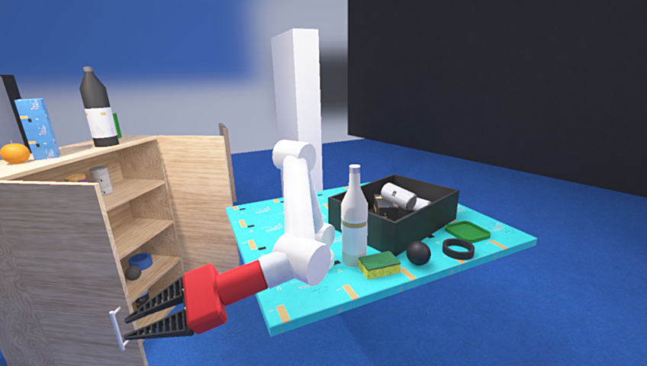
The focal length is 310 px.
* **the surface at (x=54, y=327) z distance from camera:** 101 centimeters
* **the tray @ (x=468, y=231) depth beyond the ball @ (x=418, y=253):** 22 centimeters
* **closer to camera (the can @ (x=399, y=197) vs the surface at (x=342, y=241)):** The surface at (x=342, y=241)
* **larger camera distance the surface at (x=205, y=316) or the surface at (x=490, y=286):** The surface at (x=490, y=286)
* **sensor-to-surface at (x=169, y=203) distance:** 162 centimeters
